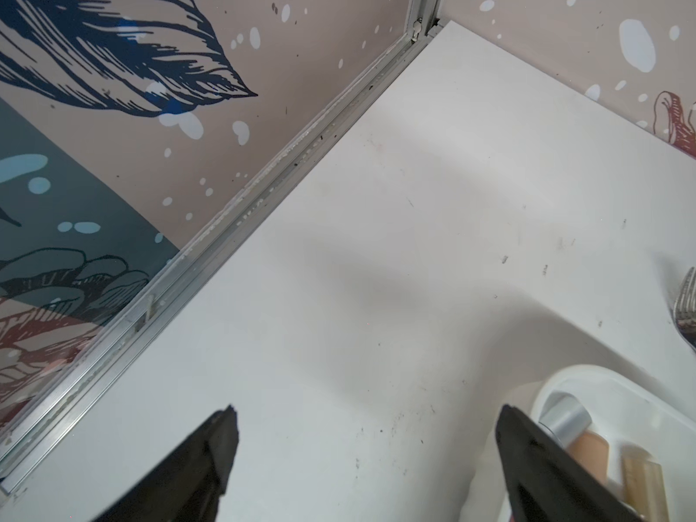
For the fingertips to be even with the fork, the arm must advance 0.157 m.
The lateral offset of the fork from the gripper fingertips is 0.294 m to the right.
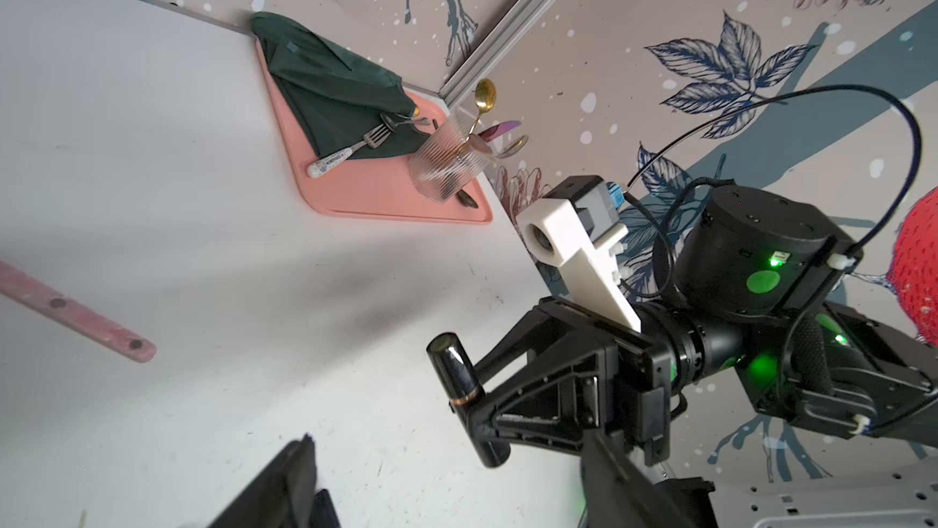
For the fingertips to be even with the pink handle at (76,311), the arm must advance 0.119 m.
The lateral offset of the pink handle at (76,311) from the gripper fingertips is 0.228 m to the left.
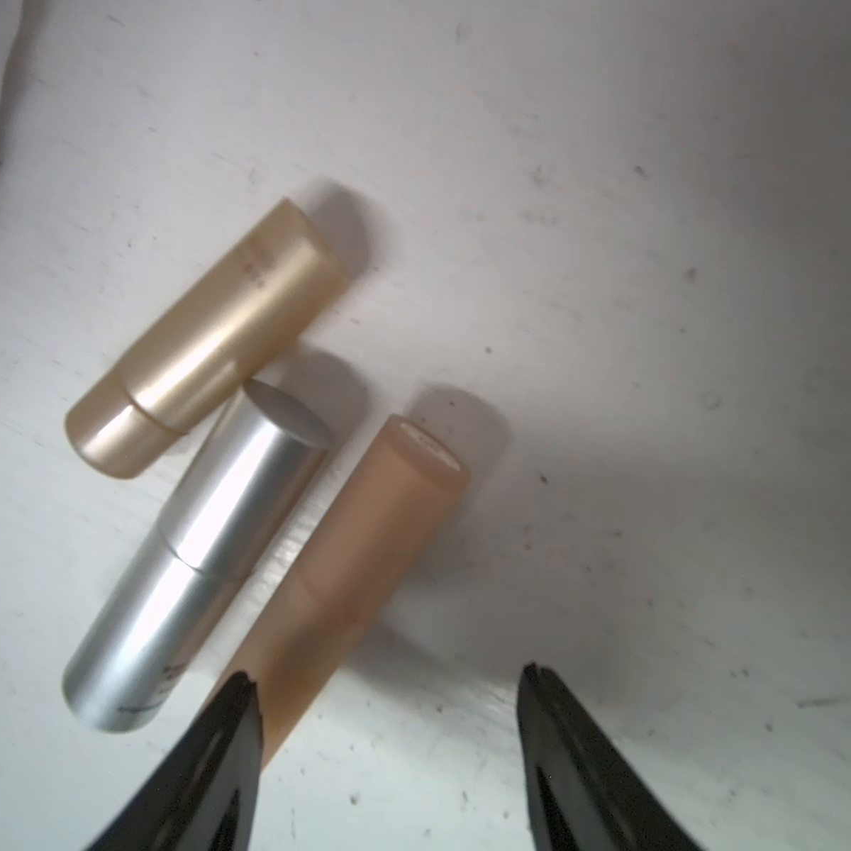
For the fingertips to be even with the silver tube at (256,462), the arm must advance 0.016 m.
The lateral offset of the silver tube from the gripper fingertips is 0.026 m to the left.
